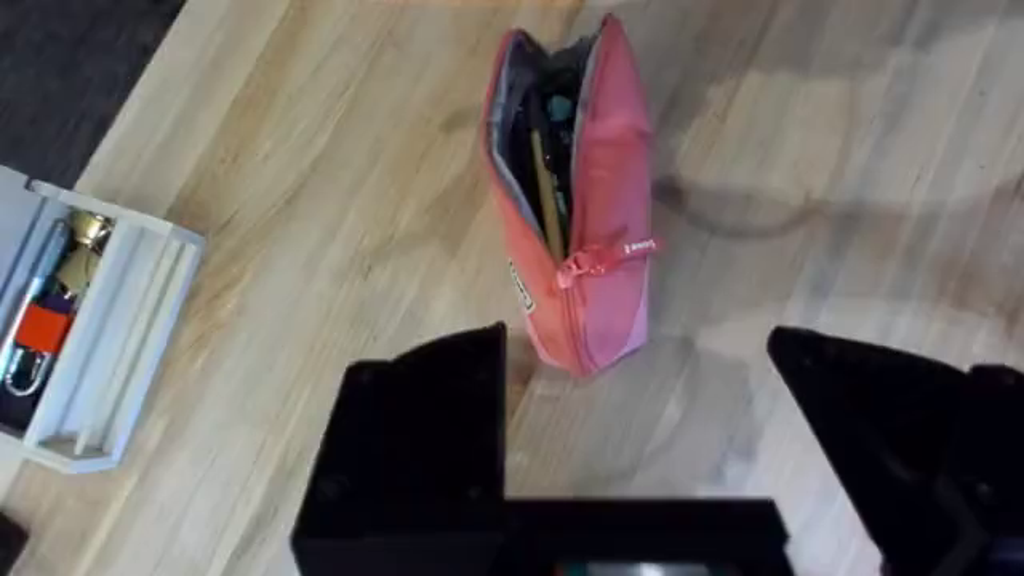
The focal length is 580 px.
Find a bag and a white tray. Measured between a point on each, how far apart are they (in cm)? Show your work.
Bag: pixel (596, 224), depth ≈ 34.4 cm
White tray: pixel (80, 352), depth ≈ 41.7 cm
Gap in the image plane ≈ 36.7 cm
Depth gap = 41.7 - 34.4 = 7.3 cm
Distance = sqrt(gap in the image plane^2 + depth gap^2) = sqrt(36.7^2 + 7.3^2) = 37.4 cm
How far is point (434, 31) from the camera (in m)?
0.470
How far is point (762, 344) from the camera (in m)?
0.402
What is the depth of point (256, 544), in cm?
41.3
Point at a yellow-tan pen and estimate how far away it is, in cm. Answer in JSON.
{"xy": [549, 191], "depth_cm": 39.5}
